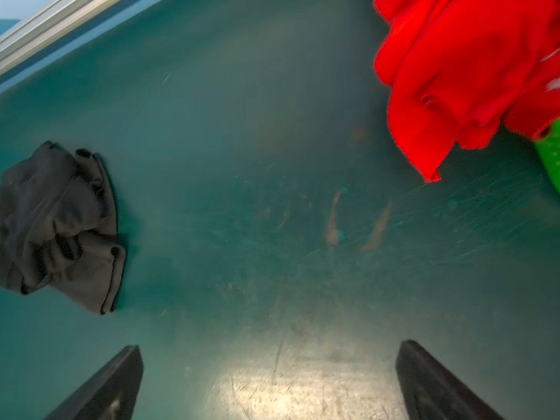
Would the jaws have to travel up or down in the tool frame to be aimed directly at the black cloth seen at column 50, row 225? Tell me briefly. Move down.
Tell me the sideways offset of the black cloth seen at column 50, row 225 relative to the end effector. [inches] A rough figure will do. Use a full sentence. The off-center distance of the black cloth seen at column 50, row 225 from the gripper centerline is 11 inches left.
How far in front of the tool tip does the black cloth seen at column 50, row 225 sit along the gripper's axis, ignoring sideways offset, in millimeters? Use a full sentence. The approach-axis offset between the TCP and the black cloth seen at column 50, row 225 is 242 millimeters.
